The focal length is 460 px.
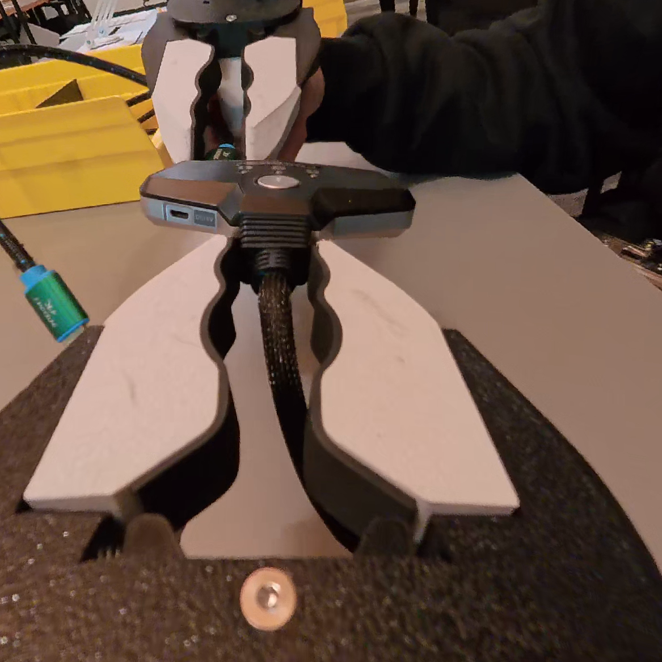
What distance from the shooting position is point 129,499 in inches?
2.45

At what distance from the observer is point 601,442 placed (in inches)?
8.61

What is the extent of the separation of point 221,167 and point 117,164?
0.942ft

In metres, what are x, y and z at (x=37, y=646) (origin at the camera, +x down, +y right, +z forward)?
(0.031, -0.030, 0.045)

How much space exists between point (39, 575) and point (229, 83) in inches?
10.21

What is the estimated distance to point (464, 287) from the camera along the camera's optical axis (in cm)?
29.4

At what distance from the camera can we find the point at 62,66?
48.5 centimetres

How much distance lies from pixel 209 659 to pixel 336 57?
35.2 cm

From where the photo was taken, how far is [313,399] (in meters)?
0.080

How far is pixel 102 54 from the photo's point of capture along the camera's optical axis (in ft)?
1.569

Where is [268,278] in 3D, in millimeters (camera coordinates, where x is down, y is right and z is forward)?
(-16, -19, 125)

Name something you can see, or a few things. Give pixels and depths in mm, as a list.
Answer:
- black HDMI switch (275, 192): 147 mm
- grey table (523, 331): 265 mm

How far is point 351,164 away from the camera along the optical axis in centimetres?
42.7

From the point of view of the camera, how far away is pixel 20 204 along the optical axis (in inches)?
16.08
